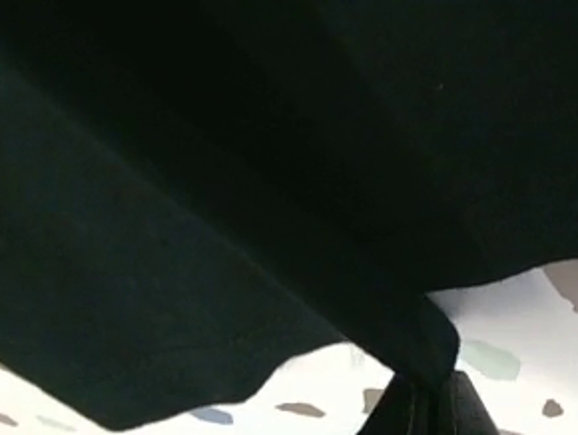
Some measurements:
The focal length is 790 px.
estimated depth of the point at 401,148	12.1 centimetres.
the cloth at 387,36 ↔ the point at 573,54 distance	2.5 centimetres.
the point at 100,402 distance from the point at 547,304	11.5 centimetres.
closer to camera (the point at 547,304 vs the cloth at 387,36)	The cloth at 387,36.
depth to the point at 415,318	14.6 centimetres.
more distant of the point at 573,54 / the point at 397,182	The point at 397,182.
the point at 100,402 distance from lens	20.2 centimetres.
